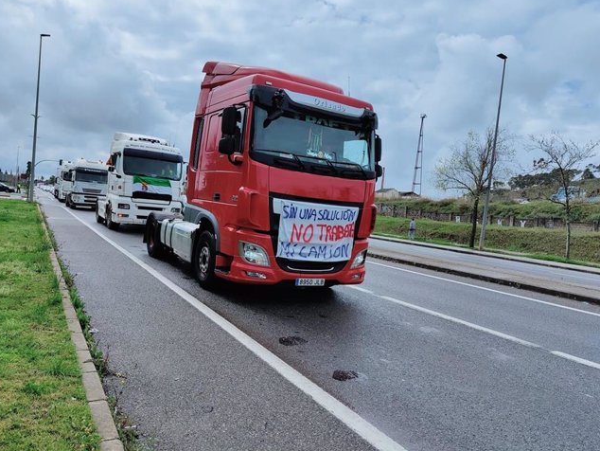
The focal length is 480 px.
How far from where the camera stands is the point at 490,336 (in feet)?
20.8

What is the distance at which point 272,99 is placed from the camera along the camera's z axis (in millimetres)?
6793

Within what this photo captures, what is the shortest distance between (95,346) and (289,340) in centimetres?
207

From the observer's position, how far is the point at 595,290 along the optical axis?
1170 cm

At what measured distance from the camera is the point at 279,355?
16.2 feet

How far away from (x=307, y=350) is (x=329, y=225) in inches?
91.3

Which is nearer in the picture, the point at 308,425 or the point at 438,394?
the point at 308,425

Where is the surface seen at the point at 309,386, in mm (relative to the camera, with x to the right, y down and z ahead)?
(86, 1401, 4197)

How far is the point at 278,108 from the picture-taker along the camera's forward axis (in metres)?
6.83

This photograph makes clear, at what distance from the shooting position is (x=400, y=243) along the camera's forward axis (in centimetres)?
2999

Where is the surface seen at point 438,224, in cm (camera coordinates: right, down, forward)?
(1298, -14, 4530)

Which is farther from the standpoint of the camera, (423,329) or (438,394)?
(423,329)

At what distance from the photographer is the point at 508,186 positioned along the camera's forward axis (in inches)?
1556

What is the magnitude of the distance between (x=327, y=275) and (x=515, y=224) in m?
44.4

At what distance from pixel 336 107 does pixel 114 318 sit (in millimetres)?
4326

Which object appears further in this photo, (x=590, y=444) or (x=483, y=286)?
(x=483, y=286)

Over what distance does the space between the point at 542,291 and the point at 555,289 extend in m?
0.30

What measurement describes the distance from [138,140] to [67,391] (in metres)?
13.7

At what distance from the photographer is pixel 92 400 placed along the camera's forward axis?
10.9ft

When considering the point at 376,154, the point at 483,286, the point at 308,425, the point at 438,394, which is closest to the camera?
the point at 308,425

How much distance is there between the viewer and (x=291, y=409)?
3.71m

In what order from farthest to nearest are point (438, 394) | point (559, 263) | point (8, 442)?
point (559, 263)
point (438, 394)
point (8, 442)

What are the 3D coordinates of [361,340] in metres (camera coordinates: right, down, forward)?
(0.73, 1.36, 5.69)
